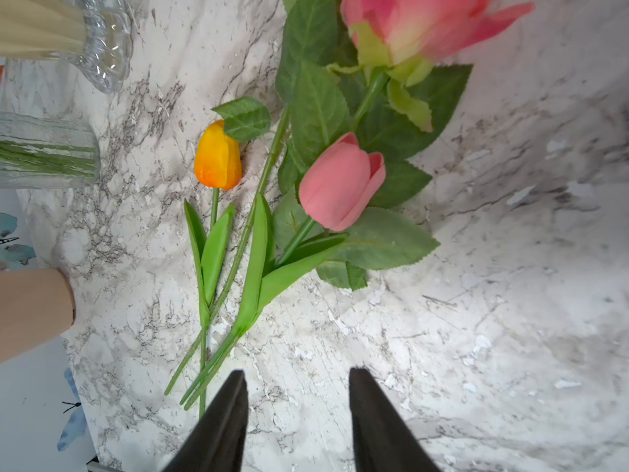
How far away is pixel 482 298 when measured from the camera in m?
0.149

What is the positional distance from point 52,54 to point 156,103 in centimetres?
9.4

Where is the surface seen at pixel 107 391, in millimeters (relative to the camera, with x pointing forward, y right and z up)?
(412, -339, -237)

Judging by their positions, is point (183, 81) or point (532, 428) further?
point (183, 81)

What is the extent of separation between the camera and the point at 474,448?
6.39 inches

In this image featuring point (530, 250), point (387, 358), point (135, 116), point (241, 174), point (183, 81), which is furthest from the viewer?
point (135, 116)

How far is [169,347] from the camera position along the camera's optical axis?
0.301m

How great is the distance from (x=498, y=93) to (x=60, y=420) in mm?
810

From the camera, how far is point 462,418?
0.163 metres

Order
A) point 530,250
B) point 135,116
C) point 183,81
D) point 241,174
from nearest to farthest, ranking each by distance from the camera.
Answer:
point 530,250 → point 241,174 → point 183,81 → point 135,116

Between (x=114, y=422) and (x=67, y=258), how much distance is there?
264mm

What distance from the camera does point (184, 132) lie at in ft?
0.778

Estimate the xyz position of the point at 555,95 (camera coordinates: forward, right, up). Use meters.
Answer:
(0.125, 0.103, 0.057)

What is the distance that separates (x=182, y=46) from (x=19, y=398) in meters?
0.669

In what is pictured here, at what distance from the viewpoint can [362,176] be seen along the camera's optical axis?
0.432 ft

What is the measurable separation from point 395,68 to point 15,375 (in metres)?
0.766

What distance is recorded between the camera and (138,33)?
0.249 m

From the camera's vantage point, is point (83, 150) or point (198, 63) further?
point (83, 150)

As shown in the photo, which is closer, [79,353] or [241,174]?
[241,174]

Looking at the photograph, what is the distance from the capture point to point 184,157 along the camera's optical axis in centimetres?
24.2

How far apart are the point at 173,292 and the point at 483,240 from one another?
0.924 ft

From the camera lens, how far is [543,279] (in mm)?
137

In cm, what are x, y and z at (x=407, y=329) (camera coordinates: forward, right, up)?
(17.0, 5.6, -5.3)
